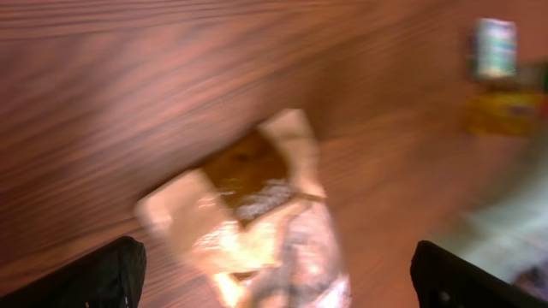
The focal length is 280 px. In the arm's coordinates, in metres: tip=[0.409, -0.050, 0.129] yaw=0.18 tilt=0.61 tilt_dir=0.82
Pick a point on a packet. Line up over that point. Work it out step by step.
Packet: at (238, 214)
Spot straight below the gripper: (194, 188)
Error right in the image ≈ 0.028 m
Error up in the image ≈ -0.019 m
Image right, in the arm's axes = (cos(yaw), sin(yaw)) = (cos(0.18), sin(0.18)) = (0.984, 0.179)
Image up, in the arm's axes = (-sin(yaw), cos(yaw)) = (-0.179, 0.984)
Move = error right × image right + error up × image up = 0.028 × (0.984, 0.179) + (-0.019) × (-0.179, 0.984) = (0.031, -0.014) m
New position = tip + move = (0.409, -0.050) + (0.031, -0.014) = (0.440, -0.064) m
Length of the move = √(0.031² + (-0.014)²) = 0.034 m
Lined up to begin with (within 0.02 m)? 0.034 ≥ 0.02, so no
